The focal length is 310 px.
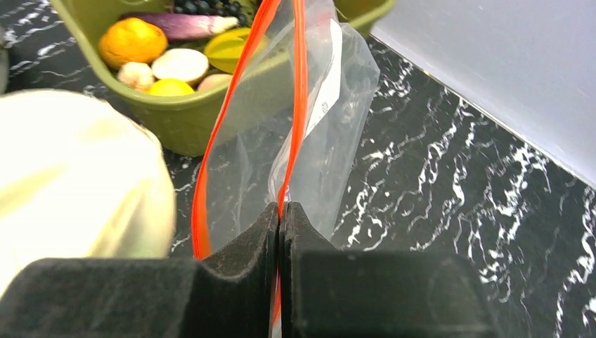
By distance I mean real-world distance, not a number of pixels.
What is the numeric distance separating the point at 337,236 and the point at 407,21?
40.5 cm

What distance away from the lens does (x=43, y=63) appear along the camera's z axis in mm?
453

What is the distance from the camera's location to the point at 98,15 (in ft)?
1.314

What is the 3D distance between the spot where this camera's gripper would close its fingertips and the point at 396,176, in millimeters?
362

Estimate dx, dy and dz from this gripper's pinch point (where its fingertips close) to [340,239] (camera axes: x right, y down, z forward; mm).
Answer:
(67, 76, 272)

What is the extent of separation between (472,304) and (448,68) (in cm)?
62.1

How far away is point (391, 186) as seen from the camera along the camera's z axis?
1.527 ft

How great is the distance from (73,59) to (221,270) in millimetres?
546

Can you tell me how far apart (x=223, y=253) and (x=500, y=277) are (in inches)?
19.25

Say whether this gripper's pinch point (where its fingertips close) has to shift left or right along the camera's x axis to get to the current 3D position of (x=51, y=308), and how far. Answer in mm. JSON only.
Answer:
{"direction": "left", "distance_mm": 17}

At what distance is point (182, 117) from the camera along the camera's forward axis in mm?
310

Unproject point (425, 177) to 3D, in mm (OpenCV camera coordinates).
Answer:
(201, 9, 481)

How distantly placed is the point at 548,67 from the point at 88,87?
2.265 feet

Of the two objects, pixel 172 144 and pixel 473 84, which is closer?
pixel 172 144

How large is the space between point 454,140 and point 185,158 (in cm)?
43.7

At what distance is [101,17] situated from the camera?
406 mm

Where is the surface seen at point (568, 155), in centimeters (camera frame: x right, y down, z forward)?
(47.5, -3.0, 53.0)

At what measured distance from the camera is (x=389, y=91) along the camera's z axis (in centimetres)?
53.7

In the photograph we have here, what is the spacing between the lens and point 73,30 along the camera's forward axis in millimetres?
285

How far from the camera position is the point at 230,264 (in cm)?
7.6

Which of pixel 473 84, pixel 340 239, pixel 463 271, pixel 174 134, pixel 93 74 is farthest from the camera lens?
pixel 473 84

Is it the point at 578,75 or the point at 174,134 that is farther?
the point at 578,75

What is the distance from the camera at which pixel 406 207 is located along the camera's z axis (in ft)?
1.497

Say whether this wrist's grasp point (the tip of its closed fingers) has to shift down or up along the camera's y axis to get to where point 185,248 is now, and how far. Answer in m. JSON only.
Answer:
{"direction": "down", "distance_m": 0.080}

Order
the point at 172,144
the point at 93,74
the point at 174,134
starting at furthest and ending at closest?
the point at 93,74 → the point at 172,144 → the point at 174,134

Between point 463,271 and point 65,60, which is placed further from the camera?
point 65,60

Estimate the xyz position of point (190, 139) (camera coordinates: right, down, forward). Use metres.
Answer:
(-0.130, -0.039, 0.368)
